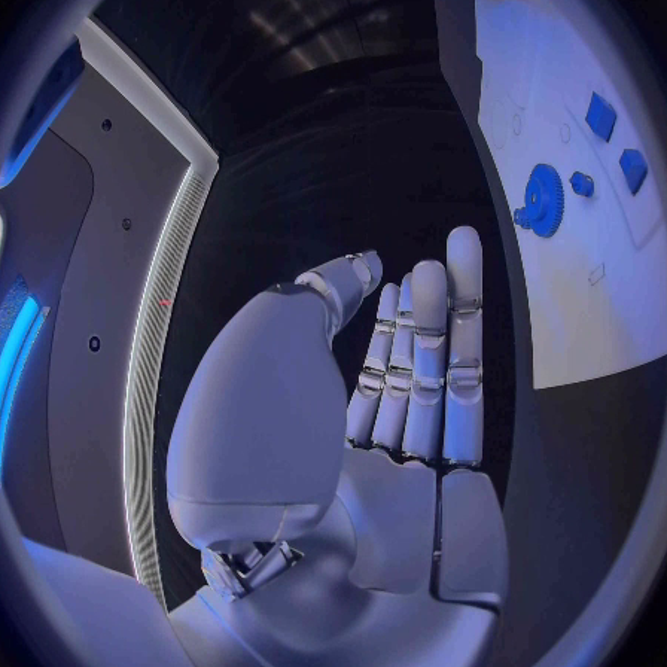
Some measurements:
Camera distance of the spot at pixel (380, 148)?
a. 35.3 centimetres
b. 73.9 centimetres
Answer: b
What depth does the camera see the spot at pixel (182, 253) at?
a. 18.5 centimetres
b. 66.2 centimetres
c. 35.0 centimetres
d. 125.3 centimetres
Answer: d
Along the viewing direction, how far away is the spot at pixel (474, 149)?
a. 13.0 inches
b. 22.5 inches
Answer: b
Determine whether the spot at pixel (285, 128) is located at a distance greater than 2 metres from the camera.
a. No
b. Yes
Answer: a
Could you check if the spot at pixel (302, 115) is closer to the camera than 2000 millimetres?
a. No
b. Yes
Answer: b
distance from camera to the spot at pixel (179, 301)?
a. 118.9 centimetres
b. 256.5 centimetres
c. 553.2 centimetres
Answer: a
